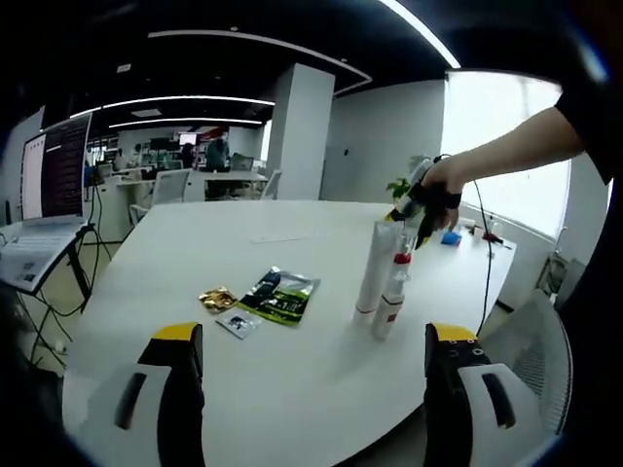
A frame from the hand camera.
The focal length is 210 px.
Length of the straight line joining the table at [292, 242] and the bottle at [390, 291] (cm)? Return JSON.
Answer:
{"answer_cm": 41.7}
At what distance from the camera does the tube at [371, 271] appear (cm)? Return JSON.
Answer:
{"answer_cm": 30.1}
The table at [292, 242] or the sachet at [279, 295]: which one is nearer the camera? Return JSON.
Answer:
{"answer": "sachet"}
